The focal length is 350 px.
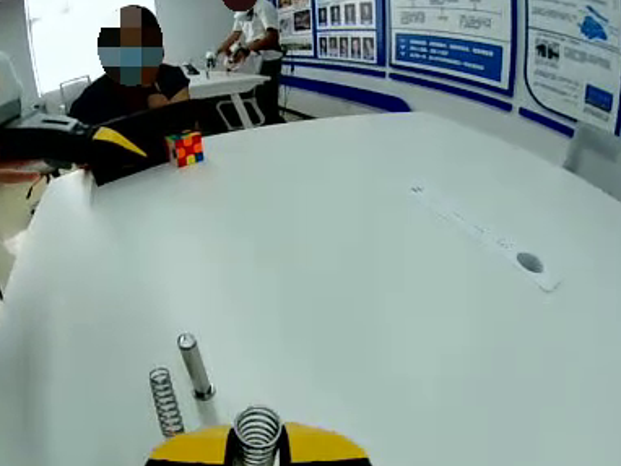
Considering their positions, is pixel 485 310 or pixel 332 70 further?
pixel 332 70

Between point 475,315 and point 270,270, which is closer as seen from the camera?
point 475,315

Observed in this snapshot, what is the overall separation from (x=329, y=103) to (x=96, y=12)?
10.612 feet

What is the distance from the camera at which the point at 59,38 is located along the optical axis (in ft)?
9.86

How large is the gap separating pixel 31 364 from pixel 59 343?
0.115 ft

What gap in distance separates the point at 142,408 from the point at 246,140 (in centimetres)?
63.2

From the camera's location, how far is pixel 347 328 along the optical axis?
0.898 feet

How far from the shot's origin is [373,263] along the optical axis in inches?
13.83

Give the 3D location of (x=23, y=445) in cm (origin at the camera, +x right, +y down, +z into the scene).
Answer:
(-20.3, 15.2, 14.5)

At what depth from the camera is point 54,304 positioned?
279 mm

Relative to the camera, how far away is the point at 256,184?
0.52 metres

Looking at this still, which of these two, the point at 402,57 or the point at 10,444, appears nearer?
the point at 10,444

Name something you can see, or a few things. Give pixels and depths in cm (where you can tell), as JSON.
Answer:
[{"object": "small coloured cube", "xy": [186, 151], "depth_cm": 59.8}, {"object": "held spring", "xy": [254, 442]}]

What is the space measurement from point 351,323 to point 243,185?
1.028 feet

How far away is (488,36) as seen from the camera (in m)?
1.75

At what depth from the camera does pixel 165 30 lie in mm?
3675

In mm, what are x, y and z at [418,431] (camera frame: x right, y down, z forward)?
(77, 128, 193)

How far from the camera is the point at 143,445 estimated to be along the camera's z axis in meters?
0.17
